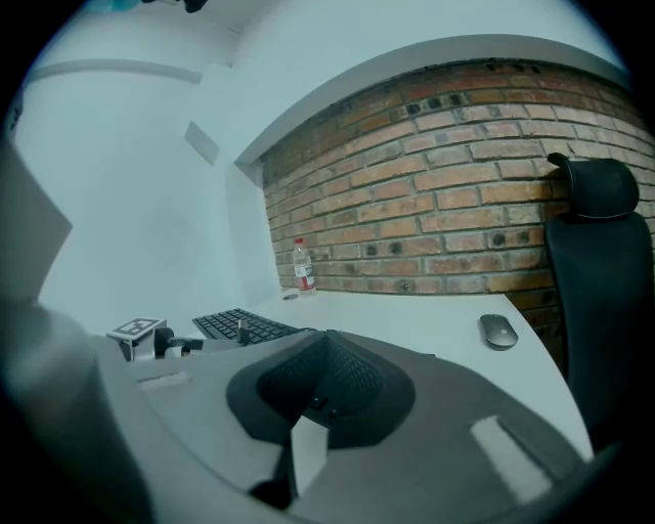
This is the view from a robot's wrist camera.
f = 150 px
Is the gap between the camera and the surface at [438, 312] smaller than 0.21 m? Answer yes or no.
no
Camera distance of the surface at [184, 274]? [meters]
0.565
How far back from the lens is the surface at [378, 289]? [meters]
0.507
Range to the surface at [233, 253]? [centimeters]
63.5
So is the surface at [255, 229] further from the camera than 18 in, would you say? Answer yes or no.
yes
